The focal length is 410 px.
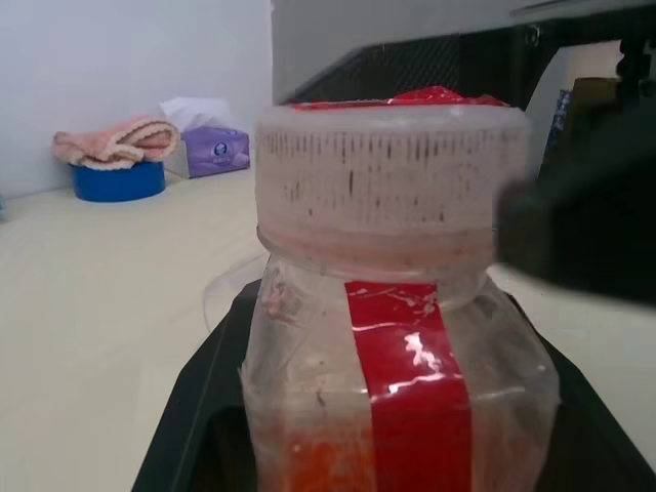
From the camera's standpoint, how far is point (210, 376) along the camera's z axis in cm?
6.4

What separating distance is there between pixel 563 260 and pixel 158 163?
1.939ft

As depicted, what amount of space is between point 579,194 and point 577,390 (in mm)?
40

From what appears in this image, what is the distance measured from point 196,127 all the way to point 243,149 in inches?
3.23

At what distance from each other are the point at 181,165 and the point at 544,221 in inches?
25.75

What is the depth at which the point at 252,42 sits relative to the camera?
2.588 ft

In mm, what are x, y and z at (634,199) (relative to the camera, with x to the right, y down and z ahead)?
(33, -5, 43)

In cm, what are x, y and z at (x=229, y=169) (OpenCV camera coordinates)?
(-16.6, -13.1, 68.3)

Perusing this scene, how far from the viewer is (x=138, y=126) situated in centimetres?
53.1

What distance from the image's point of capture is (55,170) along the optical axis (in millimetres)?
560

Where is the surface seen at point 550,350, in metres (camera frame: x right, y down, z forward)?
(0.039, 0.018, 0.071)

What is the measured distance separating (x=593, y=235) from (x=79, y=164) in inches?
23.20

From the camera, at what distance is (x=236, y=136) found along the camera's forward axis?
67.6 centimetres

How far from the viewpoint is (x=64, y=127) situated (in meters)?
0.557

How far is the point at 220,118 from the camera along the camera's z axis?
68.9cm

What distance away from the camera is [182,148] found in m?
0.625

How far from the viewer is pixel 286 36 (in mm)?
802
